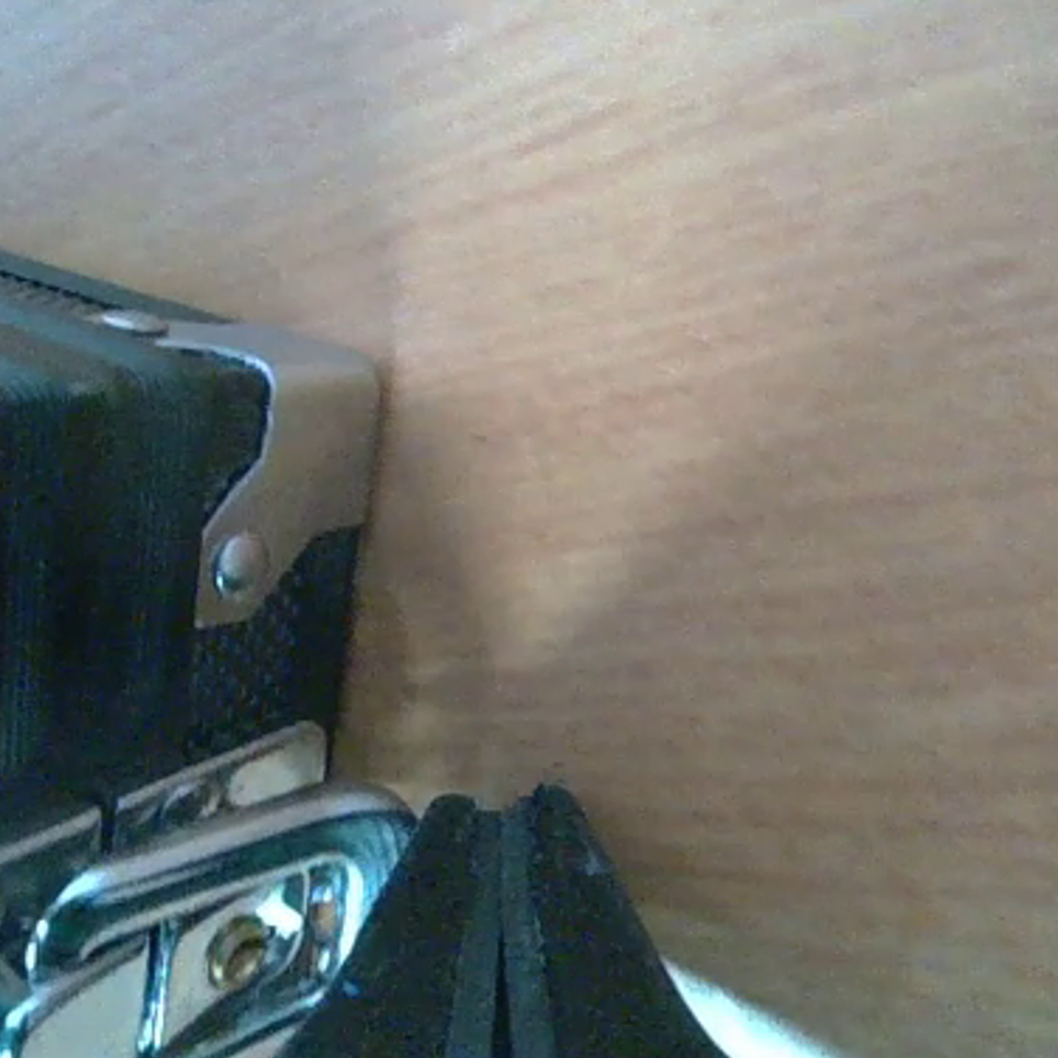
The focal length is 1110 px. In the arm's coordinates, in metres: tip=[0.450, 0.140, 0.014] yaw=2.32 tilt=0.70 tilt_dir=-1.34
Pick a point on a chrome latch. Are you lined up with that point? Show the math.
Chrome latch: pixel (153, 938)
Going straight down, the gripper lands at: (519, 835)
Gap right in the picture ≈ -0.009 m
Gap up in the picture ≈ 0.002 m
Picture right, in the arm's axes = (cos(yaw), sin(yaw)) = (cos(2.32), sin(2.32)) = (-0.681, 0.732)
Picture up, in the arm's axes = (-sin(yaw), cos(yaw)) = (-0.732, -0.681)
Move = gap right * picture right + gap up * picture up = -0.009 * (-0.681, 0.732) + 0.002 * (-0.732, -0.681) = (0.005, -0.008) m
New position = tip + move = (0.450, 0.140) + (0.005, -0.008) = (0.455, 0.132) m
Length of the move = sqrt(0.005^2 + (-0.008)^2) = 0.009 m
Lined up (within 0.02 m)? 0.009 < 0.02, so yes
